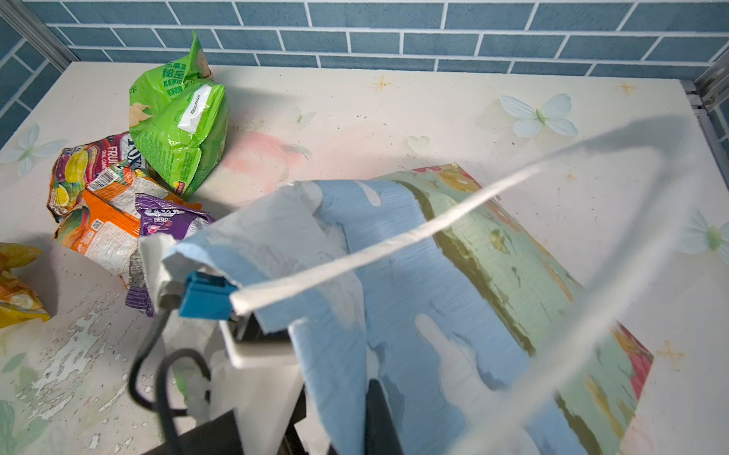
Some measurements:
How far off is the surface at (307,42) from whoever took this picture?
About 50 cm

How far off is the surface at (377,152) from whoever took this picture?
About 43 cm

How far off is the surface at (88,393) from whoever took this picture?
About 30 cm

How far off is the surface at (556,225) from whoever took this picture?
About 36 cm

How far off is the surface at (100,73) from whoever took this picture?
About 56 cm

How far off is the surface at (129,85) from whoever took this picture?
About 53 cm

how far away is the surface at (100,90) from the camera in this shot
About 53 cm

